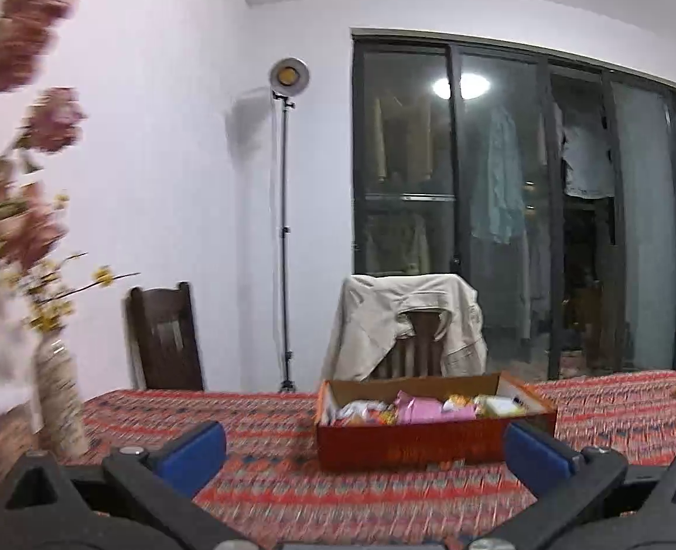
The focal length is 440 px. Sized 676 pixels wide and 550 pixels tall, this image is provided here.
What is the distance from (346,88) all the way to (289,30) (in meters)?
0.49

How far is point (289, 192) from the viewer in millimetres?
2141

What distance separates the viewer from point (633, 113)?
7.319 feet

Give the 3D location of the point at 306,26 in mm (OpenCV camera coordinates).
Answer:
(-195, -1384, 2155)

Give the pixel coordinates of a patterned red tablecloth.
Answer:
[265,482]

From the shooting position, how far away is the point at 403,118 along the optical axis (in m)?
2.37

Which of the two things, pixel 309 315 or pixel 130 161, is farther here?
pixel 309 315

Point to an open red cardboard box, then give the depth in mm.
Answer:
[417,444], 500 mm

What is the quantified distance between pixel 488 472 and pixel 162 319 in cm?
93.1

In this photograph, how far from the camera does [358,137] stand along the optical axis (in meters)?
2.21

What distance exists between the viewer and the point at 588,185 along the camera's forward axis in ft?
9.42

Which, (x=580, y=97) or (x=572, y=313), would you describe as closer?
(x=580, y=97)

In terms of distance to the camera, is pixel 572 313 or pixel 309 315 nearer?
pixel 309 315

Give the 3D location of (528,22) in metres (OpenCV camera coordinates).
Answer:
(1.109, -1.562, 2.152)

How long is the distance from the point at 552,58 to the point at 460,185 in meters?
1.07

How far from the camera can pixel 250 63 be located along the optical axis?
214.4 centimetres

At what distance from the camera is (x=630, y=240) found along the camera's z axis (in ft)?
7.30

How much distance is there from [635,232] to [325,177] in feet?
6.16

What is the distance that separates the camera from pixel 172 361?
1169 mm
